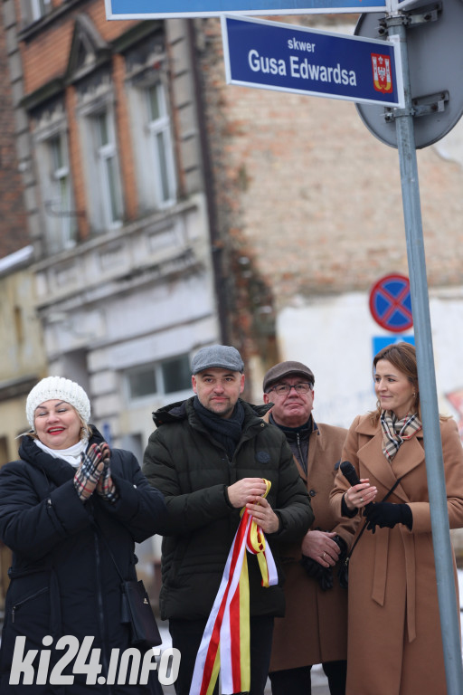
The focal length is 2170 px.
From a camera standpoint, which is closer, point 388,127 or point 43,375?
point 388,127

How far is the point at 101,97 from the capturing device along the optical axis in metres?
33.4

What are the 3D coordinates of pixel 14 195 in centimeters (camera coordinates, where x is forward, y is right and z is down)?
(4760, -477, -332)

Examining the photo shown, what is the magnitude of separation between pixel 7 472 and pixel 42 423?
29 cm

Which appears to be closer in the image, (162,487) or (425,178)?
(162,487)

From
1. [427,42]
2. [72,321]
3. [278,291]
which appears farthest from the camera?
[72,321]

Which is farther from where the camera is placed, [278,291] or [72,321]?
[72,321]

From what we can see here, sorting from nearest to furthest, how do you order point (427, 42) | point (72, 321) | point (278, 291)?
point (427, 42) → point (278, 291) → point (72, 321)

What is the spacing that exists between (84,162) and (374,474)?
25151 millimetres

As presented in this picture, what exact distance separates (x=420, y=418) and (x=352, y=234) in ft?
65.1

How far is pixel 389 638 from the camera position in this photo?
960cm

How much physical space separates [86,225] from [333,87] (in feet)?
87.9

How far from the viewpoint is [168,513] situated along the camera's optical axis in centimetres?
923

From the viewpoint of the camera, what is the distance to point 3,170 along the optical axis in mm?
47771

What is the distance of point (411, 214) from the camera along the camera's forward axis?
822cm

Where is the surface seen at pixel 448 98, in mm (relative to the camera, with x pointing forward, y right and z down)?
(8419, 841, -967)

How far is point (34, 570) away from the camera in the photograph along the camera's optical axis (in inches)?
331

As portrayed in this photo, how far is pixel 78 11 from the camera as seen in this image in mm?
34178

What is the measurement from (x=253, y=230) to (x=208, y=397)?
1917 cm

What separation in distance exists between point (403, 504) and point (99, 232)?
25.0m

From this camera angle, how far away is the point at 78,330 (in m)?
35.0

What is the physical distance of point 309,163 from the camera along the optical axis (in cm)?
2944

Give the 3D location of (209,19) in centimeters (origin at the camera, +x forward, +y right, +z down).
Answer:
(2872, -29, -434)
